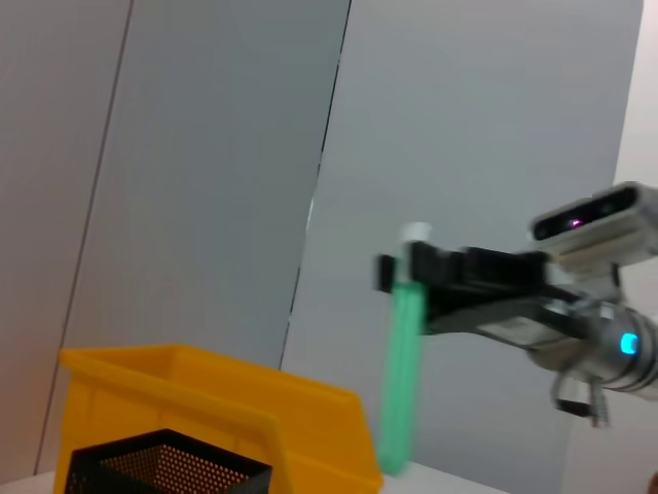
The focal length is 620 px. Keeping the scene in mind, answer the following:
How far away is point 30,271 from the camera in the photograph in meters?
0.492

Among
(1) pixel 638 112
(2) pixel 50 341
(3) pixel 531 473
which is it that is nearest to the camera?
(2) pixel 50 341

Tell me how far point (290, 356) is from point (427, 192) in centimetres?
30.5

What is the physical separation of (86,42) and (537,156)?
0.596 meters

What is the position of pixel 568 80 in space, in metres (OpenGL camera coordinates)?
(0.332, 0.229, -0.854)

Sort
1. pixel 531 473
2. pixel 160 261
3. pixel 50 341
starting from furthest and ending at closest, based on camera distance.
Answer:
1. pixel 531 473
2. pixel 160 261
3. pixel 50 341

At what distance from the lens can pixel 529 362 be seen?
33.27 inches

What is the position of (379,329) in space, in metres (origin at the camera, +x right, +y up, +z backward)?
(0.082, -0.113, -0.884)

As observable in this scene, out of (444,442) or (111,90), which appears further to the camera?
(444,442)

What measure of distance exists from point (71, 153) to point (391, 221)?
1.593 ft

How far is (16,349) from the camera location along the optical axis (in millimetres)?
493

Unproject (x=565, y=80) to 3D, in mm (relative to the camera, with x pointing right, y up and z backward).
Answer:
(330, 229, -855)

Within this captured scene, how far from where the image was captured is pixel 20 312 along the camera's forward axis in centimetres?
48.9

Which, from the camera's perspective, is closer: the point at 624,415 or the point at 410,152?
the point at 410,152

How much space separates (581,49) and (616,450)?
2103 mm

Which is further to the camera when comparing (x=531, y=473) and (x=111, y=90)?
(x=531, y=473)

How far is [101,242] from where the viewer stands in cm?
55.2

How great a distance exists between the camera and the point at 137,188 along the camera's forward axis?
58.2 centimetres

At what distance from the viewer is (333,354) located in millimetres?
893

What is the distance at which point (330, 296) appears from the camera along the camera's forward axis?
898 millimetres

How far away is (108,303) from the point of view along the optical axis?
0.571 m

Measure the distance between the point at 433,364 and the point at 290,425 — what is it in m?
0.395

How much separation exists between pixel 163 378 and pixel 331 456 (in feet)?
0.543
